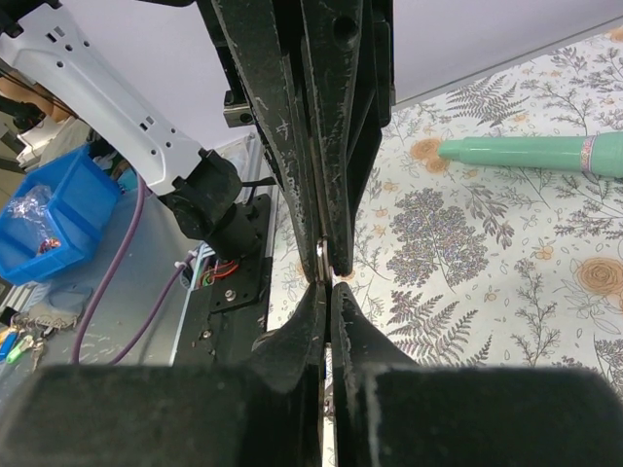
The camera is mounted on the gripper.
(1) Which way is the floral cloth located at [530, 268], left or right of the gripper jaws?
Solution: right
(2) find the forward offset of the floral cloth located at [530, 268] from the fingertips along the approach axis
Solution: around 15.0cm
